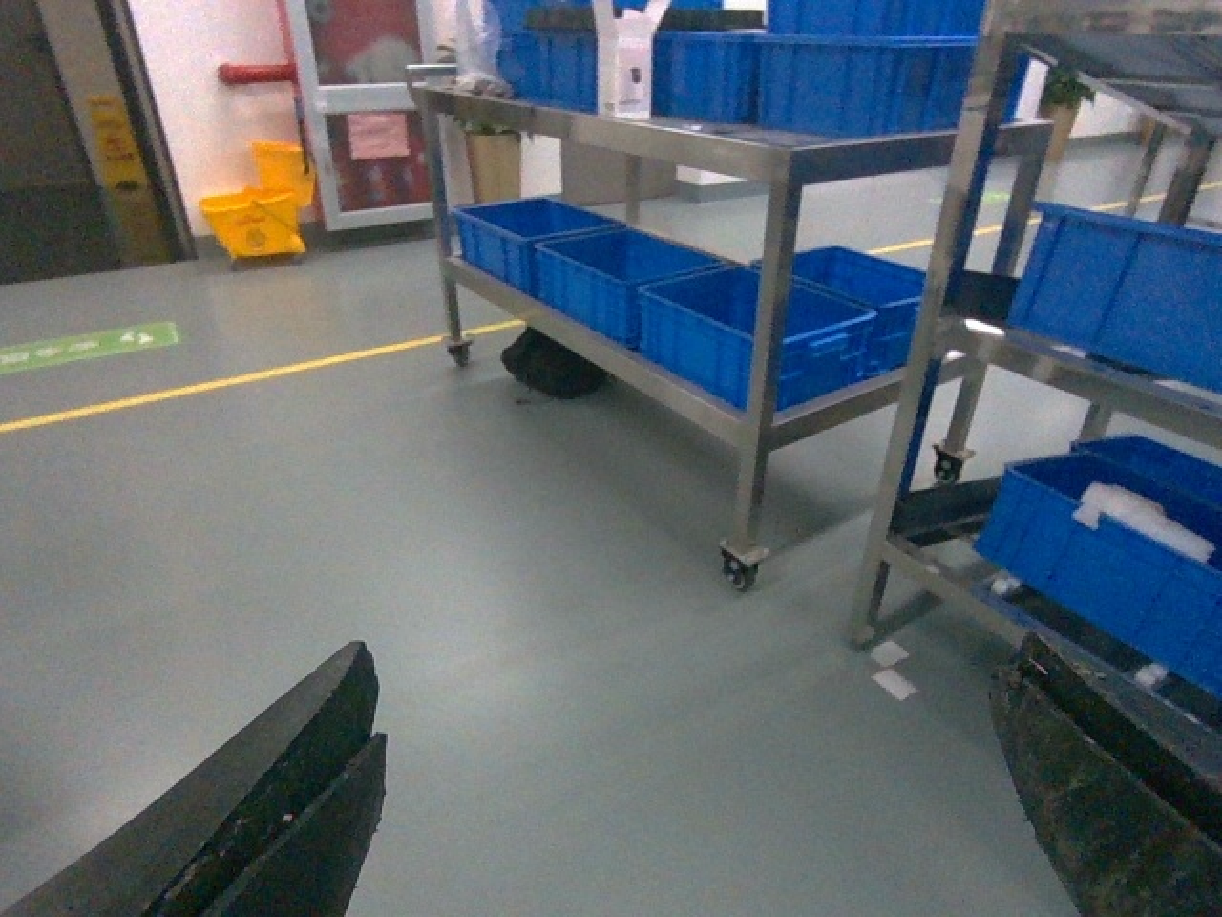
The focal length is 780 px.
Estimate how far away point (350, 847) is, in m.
0.091
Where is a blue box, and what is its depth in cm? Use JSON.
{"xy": [1121, 287], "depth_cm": 99.3}
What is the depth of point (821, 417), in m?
1.562
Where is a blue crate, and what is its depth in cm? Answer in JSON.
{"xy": [592, 276], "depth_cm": 183.5}
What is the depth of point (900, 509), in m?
1.352
